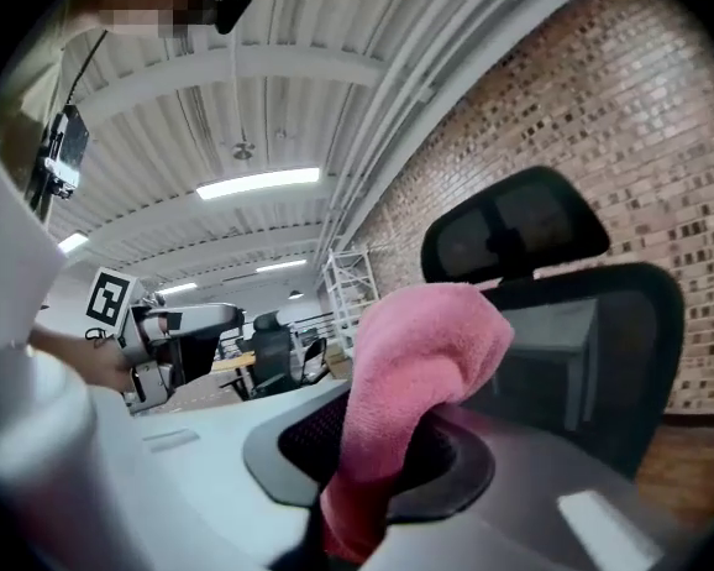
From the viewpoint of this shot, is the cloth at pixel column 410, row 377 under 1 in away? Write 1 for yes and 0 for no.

0

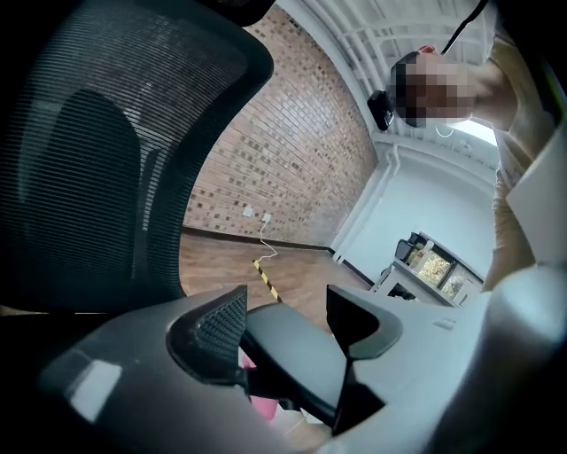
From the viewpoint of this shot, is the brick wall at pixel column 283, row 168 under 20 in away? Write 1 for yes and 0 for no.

0

